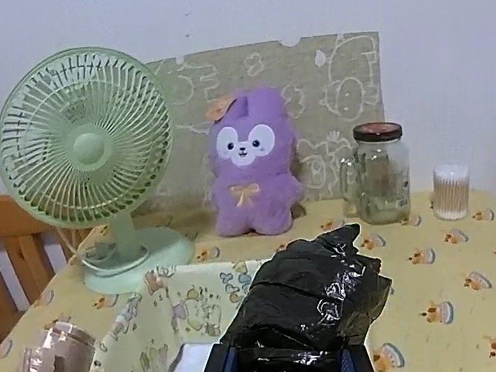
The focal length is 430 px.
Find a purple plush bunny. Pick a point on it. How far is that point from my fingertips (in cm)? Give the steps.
Where the fingertips would meet: at (291, 367), depth ≈ 12.9 cm
Purple plush bunny: at (257, 190), depth ≈ 62.8 cm
Ahead = object depth - fingertip depth = 62.8 - 12.9 = 49.9 cm
Right of the fingertips ≈ -4.5 cm
Down from the fingertips ≈ -12.1 cm
Distance = √(ahead² + right² + down²) = √(49.9² + (-4.5)² + (-12.1)²) = 51.5 cm
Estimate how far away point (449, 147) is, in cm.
69.4
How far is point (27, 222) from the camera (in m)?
0.76
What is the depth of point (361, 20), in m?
0.60
